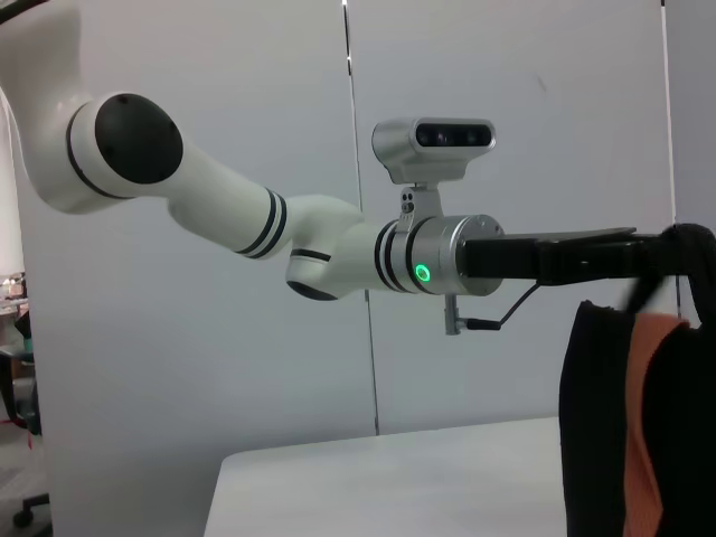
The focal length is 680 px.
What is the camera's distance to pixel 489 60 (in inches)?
32.53

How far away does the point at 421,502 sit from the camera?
24.19 inches

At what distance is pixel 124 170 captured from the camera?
425mm

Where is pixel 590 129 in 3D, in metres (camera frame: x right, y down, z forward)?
(0.279, -0.175, 0.848)

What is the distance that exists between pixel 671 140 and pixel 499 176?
0.225 meters

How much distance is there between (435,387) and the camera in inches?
33.65

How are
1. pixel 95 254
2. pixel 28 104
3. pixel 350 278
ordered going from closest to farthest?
1. pixel 28 104
2. pixel 350 278
3. pixel 95 254

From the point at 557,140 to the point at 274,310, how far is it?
40.8cm

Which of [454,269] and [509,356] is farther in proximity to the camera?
[509,356]

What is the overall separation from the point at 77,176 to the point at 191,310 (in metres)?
0.394

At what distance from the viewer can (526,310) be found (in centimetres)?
86.2

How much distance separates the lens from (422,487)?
65.2cm

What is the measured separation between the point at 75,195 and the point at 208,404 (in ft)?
1.404

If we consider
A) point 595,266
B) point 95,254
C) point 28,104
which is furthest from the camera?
point 95,254

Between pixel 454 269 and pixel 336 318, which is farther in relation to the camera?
pixel 336 318

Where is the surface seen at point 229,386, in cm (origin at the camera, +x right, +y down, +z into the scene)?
(-16.4, 14.0, 81.8)

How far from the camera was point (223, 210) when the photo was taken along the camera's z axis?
48.5cm

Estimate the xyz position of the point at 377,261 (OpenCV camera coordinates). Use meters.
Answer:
(0.009, -0.007, 0.509)

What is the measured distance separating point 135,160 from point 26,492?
2.552 meters

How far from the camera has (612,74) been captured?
843 mm

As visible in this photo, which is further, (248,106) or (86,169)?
(248,106)

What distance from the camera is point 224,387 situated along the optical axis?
2.682 ft

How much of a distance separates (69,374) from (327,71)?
0.466m
